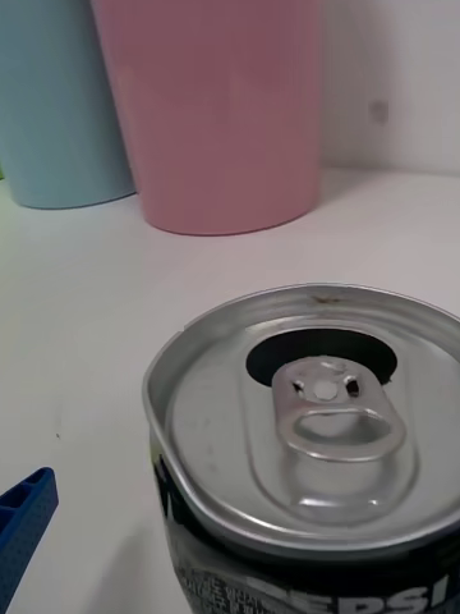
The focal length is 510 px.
For the spot at pixel (164, 218) versus the spot at pixel (40, 311), closer to the camera is the spot at pixel (40, 311).
A string stretched from the spot at pixel (40, 311) to the spot at pixel (58, 33) would measure 21.4 centimeters.
The real-world distance between the spot at pixel (61, 333) and the spot at pixel (147, 111) is approximately 15.8 centimeters.
The estimated distance from the spot at pixel (164, 218) to the spot at pixel (96, 589) is 27.2 centimeters.
In the depth comparison of the spot at pixel (61, 333) and the spot at pixel (247, 496), the closer one is the spot at pixel (247, 496).
